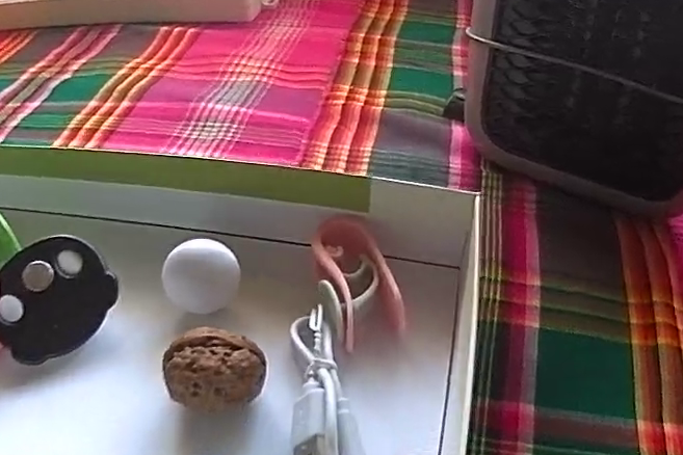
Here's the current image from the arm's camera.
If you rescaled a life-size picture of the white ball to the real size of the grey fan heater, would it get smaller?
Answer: no
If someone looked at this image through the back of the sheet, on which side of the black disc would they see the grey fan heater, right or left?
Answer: left
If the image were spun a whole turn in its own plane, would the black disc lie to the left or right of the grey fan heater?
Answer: left
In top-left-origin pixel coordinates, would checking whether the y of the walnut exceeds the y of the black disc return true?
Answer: yes
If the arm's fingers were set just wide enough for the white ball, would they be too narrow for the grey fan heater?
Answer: yes
